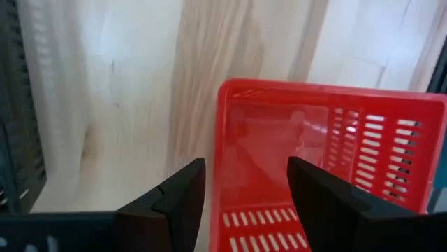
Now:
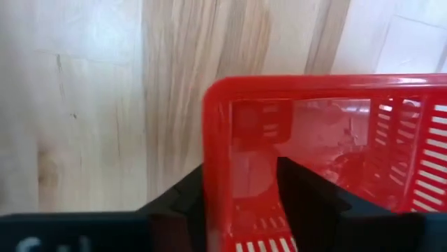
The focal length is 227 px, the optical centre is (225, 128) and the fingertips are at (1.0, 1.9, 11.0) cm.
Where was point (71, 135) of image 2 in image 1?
[113, 120]
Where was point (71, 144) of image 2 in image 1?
[112, 127]
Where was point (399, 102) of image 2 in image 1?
[346, 112]
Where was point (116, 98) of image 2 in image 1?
[150, 96]
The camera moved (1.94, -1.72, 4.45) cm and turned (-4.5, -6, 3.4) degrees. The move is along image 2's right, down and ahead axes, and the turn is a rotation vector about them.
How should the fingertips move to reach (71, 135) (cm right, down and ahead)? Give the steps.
Match in image 1: (113, 120)
Lens distortion: small
Corrected for the turn = (113, 120) rotated by (4.5, 6, -3.4) degrees = (140, 109)
Shift in x = 140 − 71 = 69 px
Pixels from centre = 140 − 225 = -85 px
Depth = (focal length × move right − pixels from centre × move ahead) / shift = (227 × 1.94 − (-85) × 4.45) / 69 = (440.38 − (-378.25)) / 69 = 818.63 / 69 = 11.9 cm
Right of the camera = (x − centre x) × depth / focal length = (71 − 225) × 11.9 / 227 = -8.1 cm
Down from the camera = (y − centre y) × depth / focal length = (135 − 128) × 11.9 / 227 = 0.4 cm
Offset = (right, down, depth) − fingertips = (-8.1, 0.4, 11.9) − (1.0, 1.9, 11.0) = (-9.1, -1.5, 0.9) cm
Between the fingers? no
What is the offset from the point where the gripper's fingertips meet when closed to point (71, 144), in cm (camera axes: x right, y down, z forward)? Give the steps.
Match in image 1: (112, 127)
Lens distortion: small
Corrected for the turn = (112, 127) rotated by (4.5, 6, -3.4) degrees = (140, 115)
Shift in x = 140 − 71 = 69 px
Pixels from centre = 140 − 225 = -85 px
Depth = (focal length × move right − pixels from centre × move ahead) / shift = (227 × 1.94 − (-85) × 4.45) / 69 = (440.38 − (-378.25)) / 69 = 818.63 / 69 = 11.9 cm
Right of the camera = (x − centre x) × depth / focal length = (71 − 225) × 11.9 / 227 = -8.1 cm
Down from the camera = (y − centre y) × depth / focal length = (144 − 128) × 11.9 / 227 = 0.8 cm
Offset = (right, down, depth) − fingertips = (-8.1, 0.8, 11.9) − (1.0, 1.9, 11.0) = (-9.1, -1.1, 0.9) cm
Between the fingers? no
